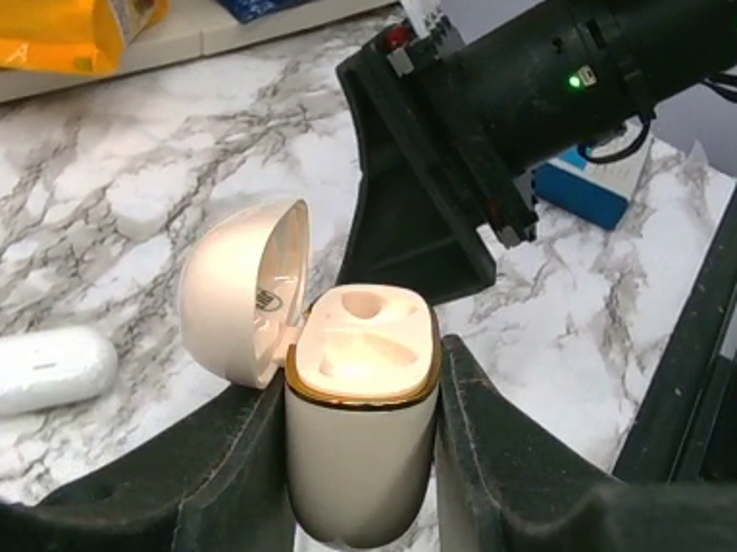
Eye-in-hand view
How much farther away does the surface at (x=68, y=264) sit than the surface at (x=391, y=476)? Around 33.5 centimeters
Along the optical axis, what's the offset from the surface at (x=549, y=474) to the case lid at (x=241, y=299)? Around 2.1 centimeters
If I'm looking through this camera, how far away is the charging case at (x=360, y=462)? Around 10.3 centimeters
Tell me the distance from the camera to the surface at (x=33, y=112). Around 52.4 centimeters
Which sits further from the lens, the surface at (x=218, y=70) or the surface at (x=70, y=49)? The surface at (x=218, y=70)
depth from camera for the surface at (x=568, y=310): Around 50.5 centimeters
